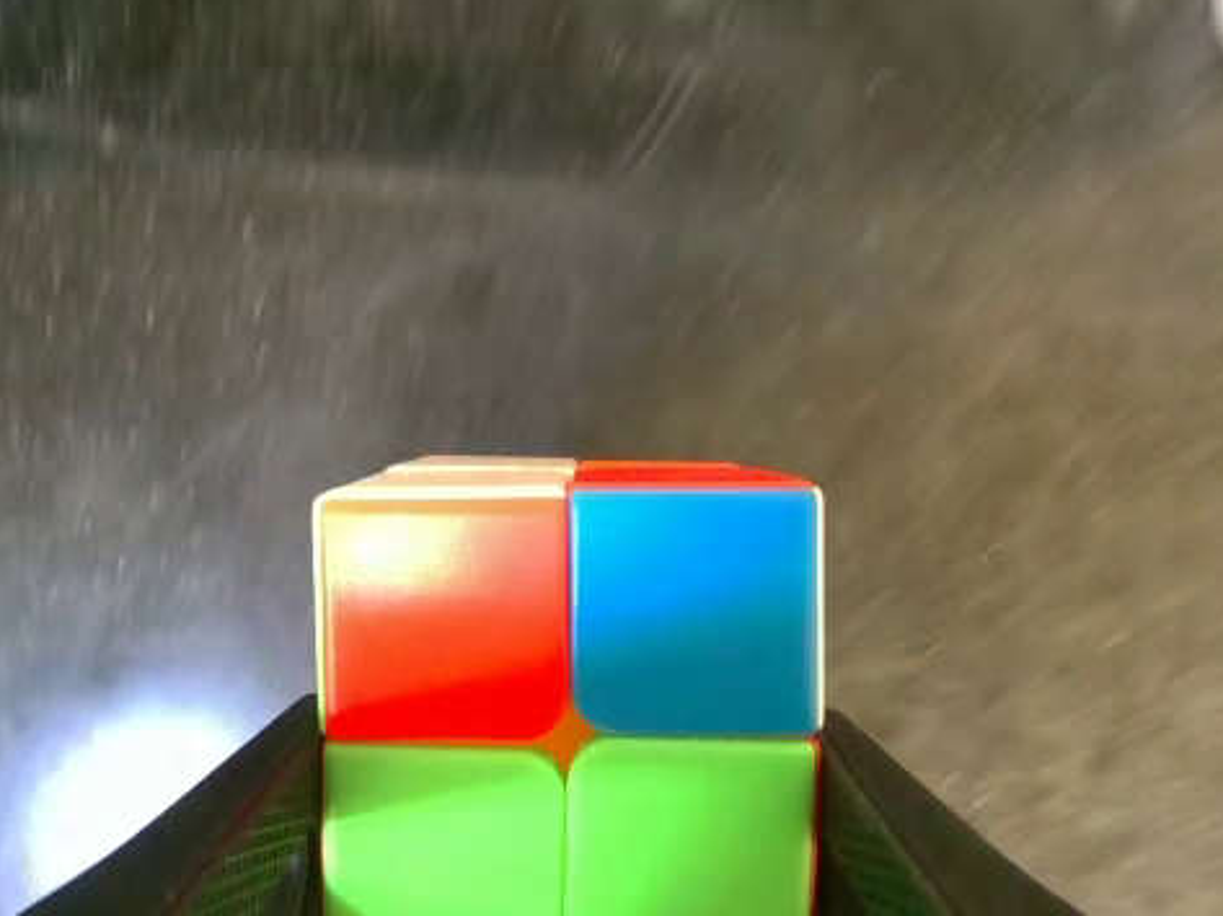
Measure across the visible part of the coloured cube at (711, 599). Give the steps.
Actual size ≈ 2.5 cm
Opposite edges: (572, 599), (820, 599)
Apparent size = 820 − 572 = 248 px
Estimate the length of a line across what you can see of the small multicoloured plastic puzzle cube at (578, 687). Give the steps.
Actual size ≈ 5.0 cm
Opposite edges: (321, 687), (820, 687)
Apparent size = 820 − 321 = 499 px
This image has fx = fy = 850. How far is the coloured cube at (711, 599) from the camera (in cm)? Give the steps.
Distance from the camera = focal length × actual size ÷ apparent size = 850 × 2.5 ÷ 248 = 8.6 cm
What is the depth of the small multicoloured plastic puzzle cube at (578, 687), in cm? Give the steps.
Distance from the camera = focal length × actual size ÷ apparent size = 850 × 5.0 ÷ 499 = 8.5 cm
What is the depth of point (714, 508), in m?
0.085
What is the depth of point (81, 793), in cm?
18.2
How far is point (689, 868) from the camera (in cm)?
8.3
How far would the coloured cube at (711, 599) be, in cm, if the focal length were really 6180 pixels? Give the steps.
Distance from the camera = focal length × actual size ÷ apparent size = 6180 × 2.5 ÷ 248 = 62.3 cm
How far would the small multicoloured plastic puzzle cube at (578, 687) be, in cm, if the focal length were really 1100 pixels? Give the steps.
Distance from the camera = focal length × actual size ÷ apparent size = 1100 × 5.0 ÷ 499 = 11.0 cm
